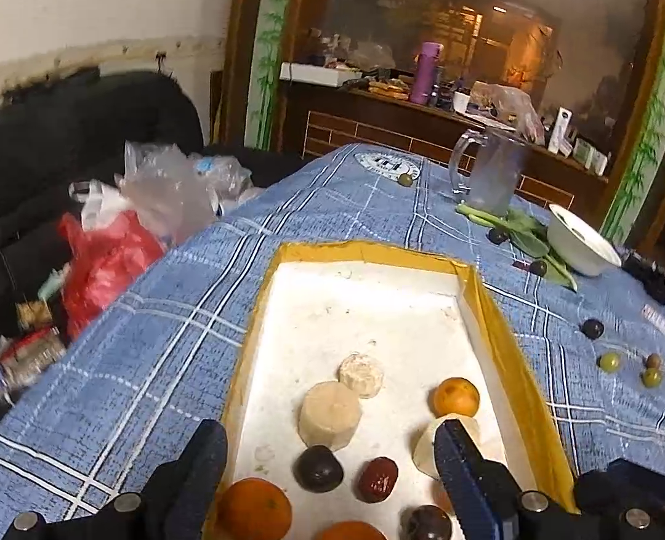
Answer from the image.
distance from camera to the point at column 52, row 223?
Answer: about 70.7 centimetres
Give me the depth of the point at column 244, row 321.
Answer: about 28.8 centimetres
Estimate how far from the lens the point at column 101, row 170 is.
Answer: about 85.7 centimetres
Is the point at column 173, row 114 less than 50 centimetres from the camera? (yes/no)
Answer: no
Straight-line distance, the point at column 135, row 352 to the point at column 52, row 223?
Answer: about 72.6 centimetres
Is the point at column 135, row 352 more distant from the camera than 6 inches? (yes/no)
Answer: yes
